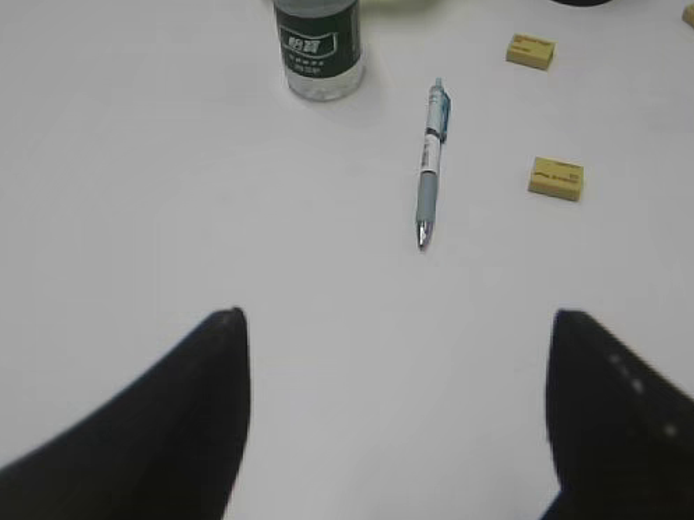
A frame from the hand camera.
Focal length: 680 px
How far is it, along the gripper's heading, from the fingertips to the translucent blue pen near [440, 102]? No need to be exact. Answer: approx. 38 cm
If the jaws kept going straight ahead, would they pass within 3.6 cm of the translucent blue pen? Answer: no
